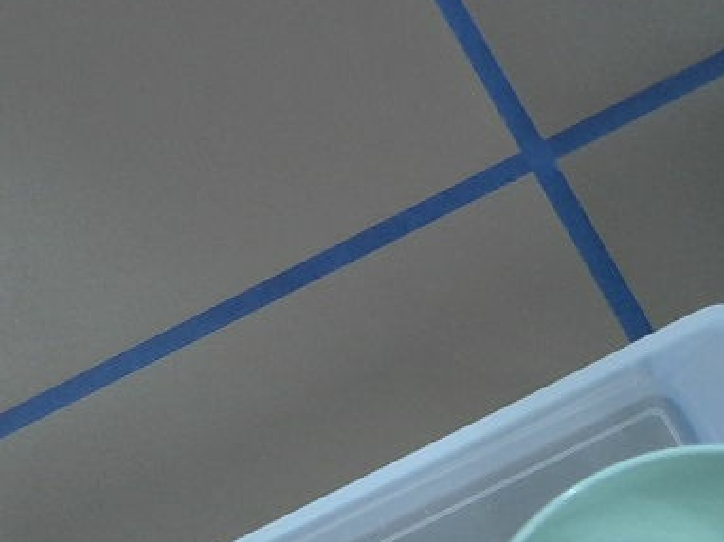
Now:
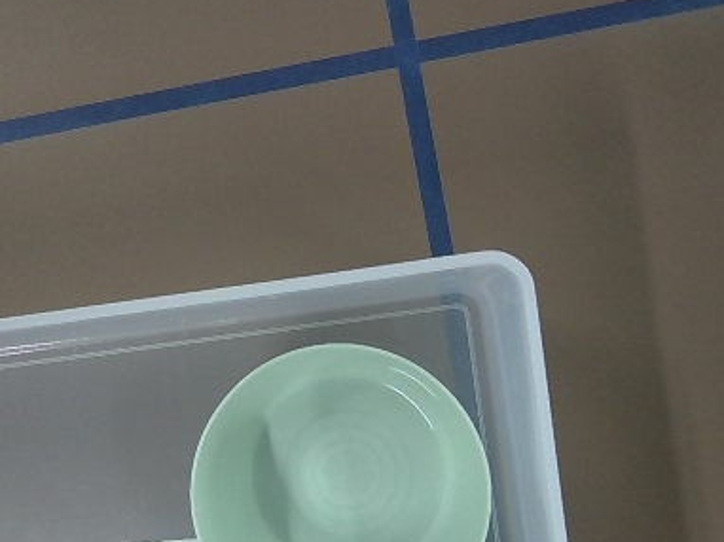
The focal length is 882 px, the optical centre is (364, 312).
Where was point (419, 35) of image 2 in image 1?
[545, 133]
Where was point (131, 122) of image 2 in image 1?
[258, 315]
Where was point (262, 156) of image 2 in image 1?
[414, 309]
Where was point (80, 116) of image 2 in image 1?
[200, 325]
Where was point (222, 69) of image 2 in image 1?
[343, 230]
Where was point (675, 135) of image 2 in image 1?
out of view
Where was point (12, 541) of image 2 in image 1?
out of view
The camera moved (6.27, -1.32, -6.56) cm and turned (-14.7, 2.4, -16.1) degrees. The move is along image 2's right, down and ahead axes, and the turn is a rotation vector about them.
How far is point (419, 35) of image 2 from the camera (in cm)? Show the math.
In image 1: (545, 133)
Lens distortion: small
Corrected for the turn = (545, 133) rotated by (14.7, -2.4, 16.1) degrees = (599, -56)
Parallax in x = 599 - 419 = 180 px
Pixels from centre = 599 - 364 = 235 px
Depth = (focal length · move right - pixels from centre · move ahead) / parallax = (882 · 6.27 - 235 · (-6.56)) / 180 = (5530.14 - (-1541.6)) / 180 = 7071.74 / 180 = 39.3 cm
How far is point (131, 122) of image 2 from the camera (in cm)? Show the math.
In image 1: (258, 315)
Lens distortion: small
Corrected for the turn = (258, 315) rotated by (14.7, -2.4, 16.1) degrees = (252, 49)
Parallax in x = 252 - 131 = 121 px
Pixels from centre = 252 - 364 = -112 px
Depth = (focal length · move right - pixels from centre · move ahead) / parallax = (882 · 6.27 - (-112) · (-6.56)) / 121 = (5530.14 - 734.72) / 121 = 4795.42 / 121 = 39.6 cm
